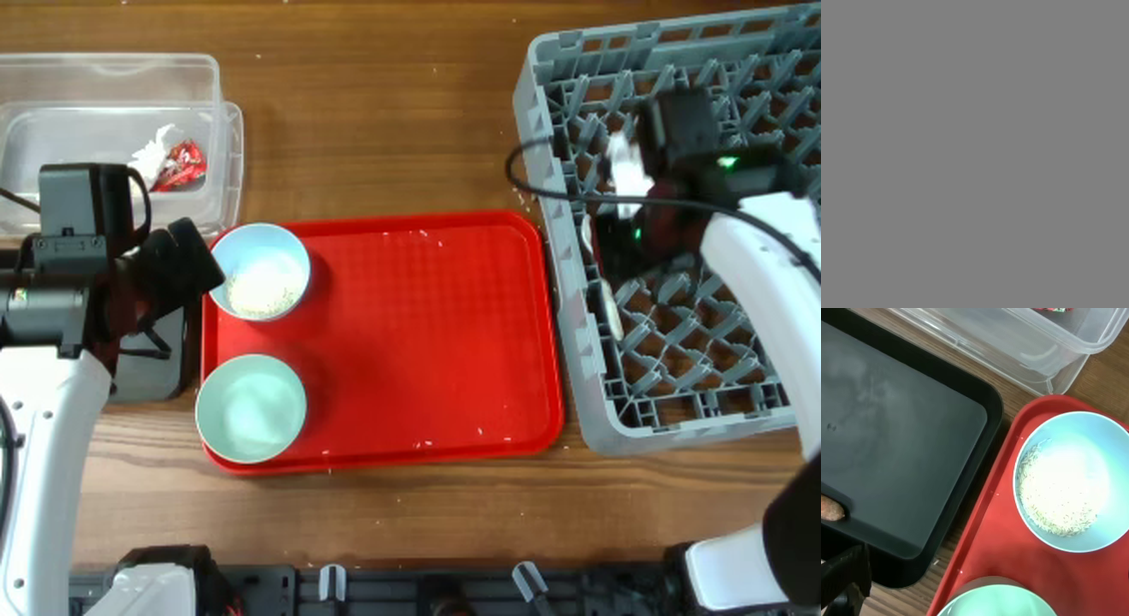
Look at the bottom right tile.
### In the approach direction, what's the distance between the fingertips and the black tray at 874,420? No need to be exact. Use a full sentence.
The forward distance from the fingertips along the gripper's axis to the black tray at 874,420 is 17 cm.

